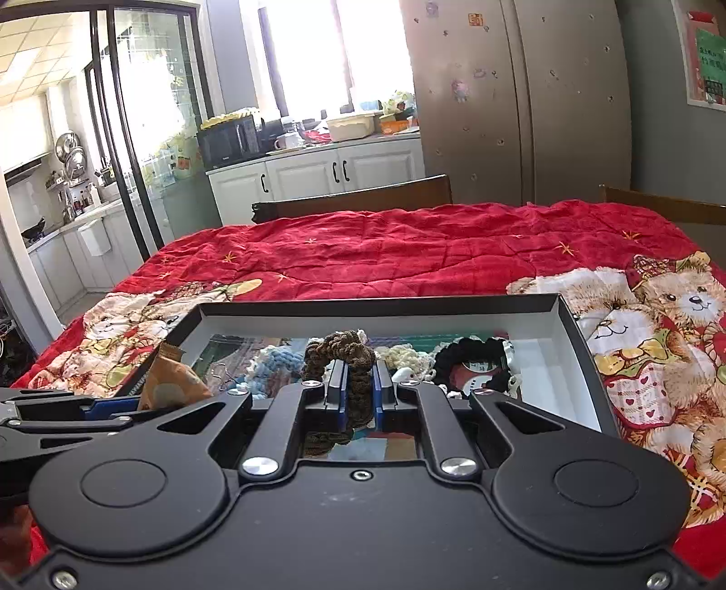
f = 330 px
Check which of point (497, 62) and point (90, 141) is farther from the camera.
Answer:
point (90, 141)
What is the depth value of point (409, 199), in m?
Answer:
0.7
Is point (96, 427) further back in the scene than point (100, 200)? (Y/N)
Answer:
N.
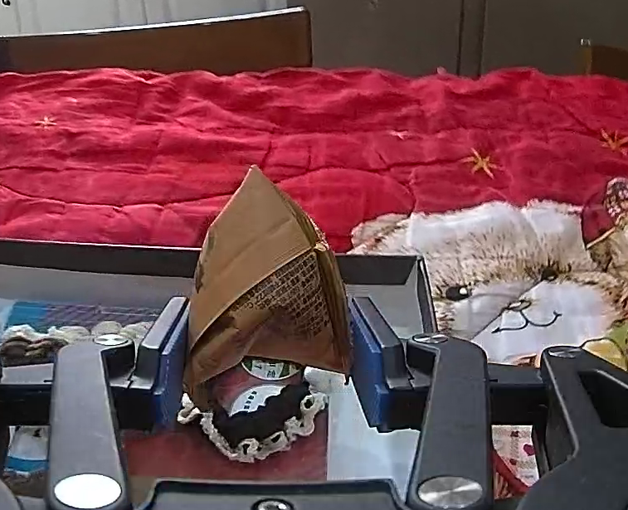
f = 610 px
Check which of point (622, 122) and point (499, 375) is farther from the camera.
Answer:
point (622, 122)
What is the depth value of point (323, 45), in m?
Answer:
1.3
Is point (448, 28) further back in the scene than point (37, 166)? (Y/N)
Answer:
Y.
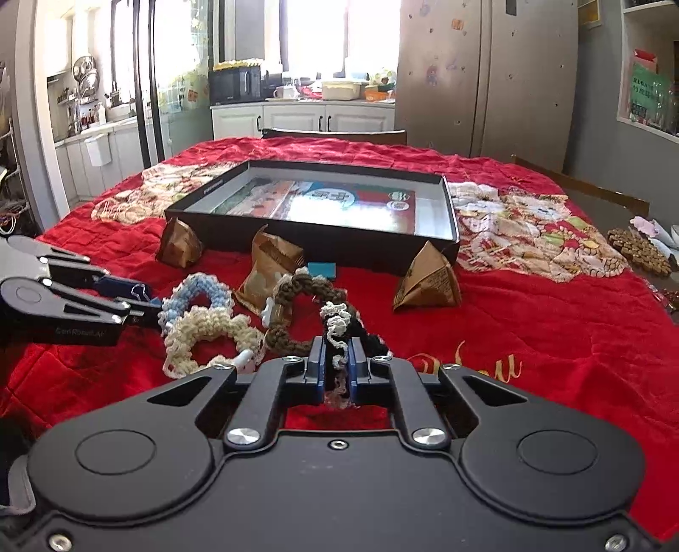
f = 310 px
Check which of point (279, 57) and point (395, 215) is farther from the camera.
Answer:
point (279, 57)
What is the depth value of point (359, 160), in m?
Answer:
0.6
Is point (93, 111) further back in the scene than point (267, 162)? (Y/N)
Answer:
Y.
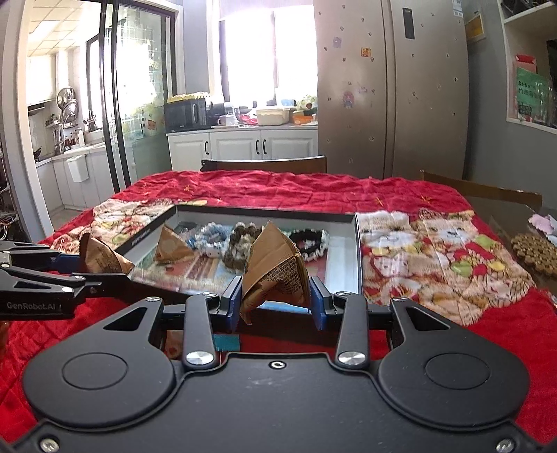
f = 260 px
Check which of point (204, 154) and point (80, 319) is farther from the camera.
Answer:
point (204, 154)
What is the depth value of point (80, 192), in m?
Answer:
2.5
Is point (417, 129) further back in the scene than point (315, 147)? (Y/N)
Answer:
N.
